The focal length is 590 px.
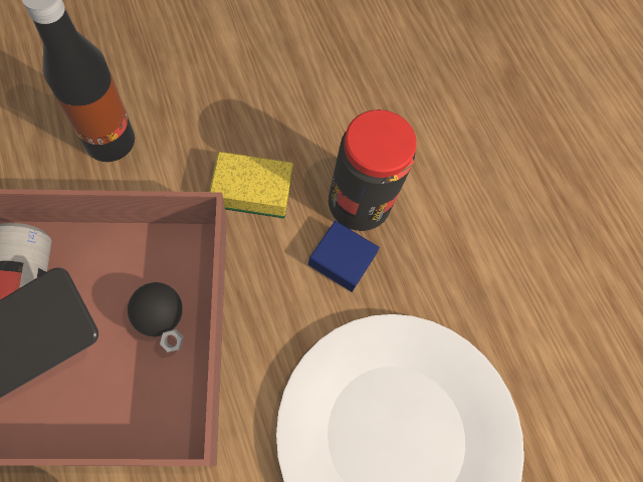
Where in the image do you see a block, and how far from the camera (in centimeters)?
(343, 255), 63.4 centimeters

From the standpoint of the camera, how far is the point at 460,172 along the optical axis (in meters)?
0.714

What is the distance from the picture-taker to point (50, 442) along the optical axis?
564 millimetres

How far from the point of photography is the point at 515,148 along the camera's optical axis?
732 mm

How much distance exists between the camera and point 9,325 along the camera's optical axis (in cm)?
52.0

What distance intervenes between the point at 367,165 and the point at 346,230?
118mm

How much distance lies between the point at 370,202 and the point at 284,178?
0.109m

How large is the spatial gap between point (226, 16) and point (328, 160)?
0.246 meters

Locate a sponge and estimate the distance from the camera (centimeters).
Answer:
(252,184), 64.7 centimeters

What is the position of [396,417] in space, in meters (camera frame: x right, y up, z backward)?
(0.075, -0.177, -0.602)

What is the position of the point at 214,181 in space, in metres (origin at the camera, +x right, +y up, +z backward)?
(-0.117, 0.066, -0.645)

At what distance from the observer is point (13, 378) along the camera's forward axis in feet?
1.702

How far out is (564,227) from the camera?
0.699 meters

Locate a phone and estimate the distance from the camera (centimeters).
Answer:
(10, 342), 52.0 centimeters

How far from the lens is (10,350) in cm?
52.0

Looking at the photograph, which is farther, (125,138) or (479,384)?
(125,138)

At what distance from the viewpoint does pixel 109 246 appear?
2.102ft

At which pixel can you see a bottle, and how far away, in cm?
(81, 83), 54.9 cm

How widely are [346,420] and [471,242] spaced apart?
245mm

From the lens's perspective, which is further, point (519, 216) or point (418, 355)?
point (519, 216)
